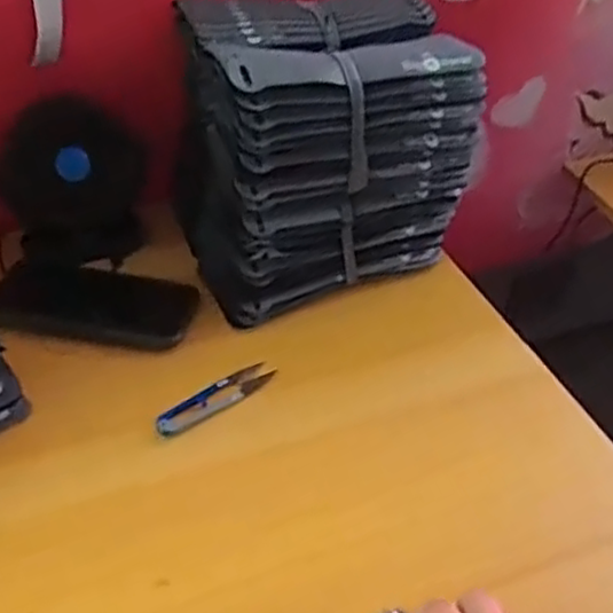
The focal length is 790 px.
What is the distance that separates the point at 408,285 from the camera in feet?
2.30

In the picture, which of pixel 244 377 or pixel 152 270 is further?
pixel 152 270

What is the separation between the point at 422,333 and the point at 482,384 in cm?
6.8

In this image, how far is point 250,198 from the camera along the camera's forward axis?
1.958ft

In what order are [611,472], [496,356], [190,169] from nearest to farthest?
[611,472], [496,356], [190,169]

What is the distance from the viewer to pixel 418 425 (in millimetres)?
662

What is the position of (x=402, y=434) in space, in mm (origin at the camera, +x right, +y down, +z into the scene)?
(81, 108, 665)

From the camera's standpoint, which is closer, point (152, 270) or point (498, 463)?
point (498, 463)

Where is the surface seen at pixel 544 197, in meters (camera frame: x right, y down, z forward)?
(0.298, -0.136, 0.998)

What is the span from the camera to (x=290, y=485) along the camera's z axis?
0.65 metres

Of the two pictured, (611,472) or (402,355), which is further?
(402,355)

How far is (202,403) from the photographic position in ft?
1.92

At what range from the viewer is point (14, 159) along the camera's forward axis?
642 mm

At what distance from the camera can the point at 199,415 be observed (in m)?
0.57

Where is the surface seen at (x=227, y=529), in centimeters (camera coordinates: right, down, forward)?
(-6.4, 18.1, 63.3)

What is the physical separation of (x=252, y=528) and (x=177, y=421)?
0.13 m

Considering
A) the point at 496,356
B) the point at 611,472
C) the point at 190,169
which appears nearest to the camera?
the point at 611,472

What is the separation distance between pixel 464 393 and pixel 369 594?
179mm

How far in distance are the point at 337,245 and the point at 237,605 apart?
0.979ft

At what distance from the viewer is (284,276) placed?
0.64 m

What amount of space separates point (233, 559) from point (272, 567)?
32mm

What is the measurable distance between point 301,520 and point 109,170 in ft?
1.10

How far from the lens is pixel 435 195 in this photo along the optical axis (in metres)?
0.67
